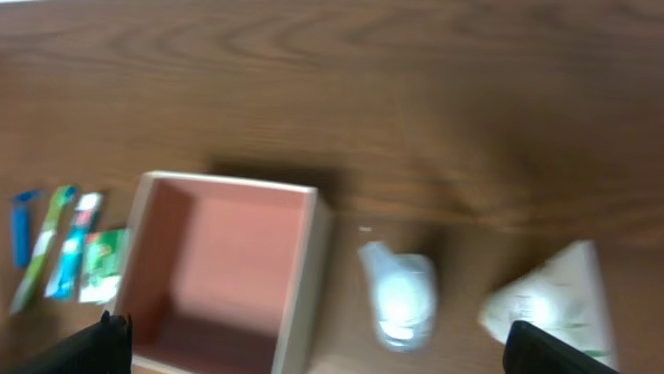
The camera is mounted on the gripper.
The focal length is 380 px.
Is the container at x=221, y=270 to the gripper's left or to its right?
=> left
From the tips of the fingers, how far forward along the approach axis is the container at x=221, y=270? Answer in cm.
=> 31.6cm
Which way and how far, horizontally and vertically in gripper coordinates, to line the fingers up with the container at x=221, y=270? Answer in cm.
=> 11.6cm left, then 18.7cm down
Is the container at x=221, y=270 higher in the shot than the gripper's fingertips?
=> yes
